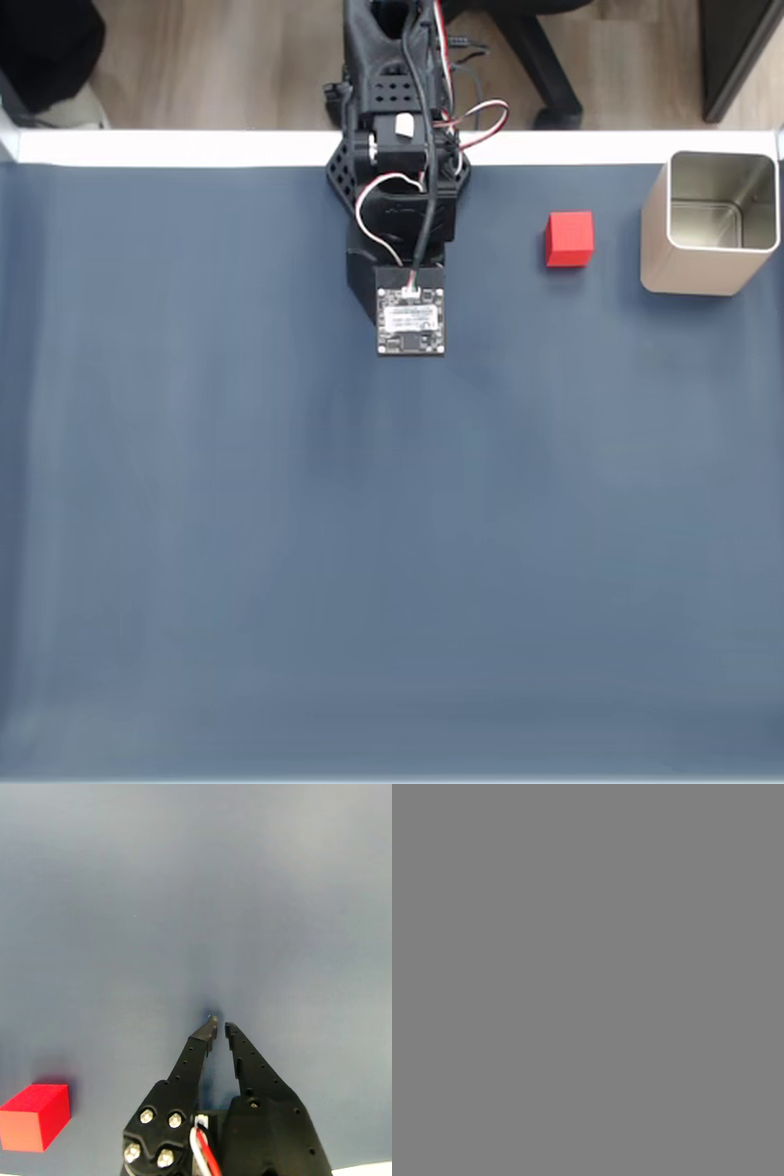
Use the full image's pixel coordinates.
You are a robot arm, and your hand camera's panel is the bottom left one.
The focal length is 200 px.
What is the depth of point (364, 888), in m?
0.163
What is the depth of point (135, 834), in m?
0.152
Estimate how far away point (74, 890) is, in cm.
15.3
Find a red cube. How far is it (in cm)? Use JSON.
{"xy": [33, 1117], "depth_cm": 12.4}
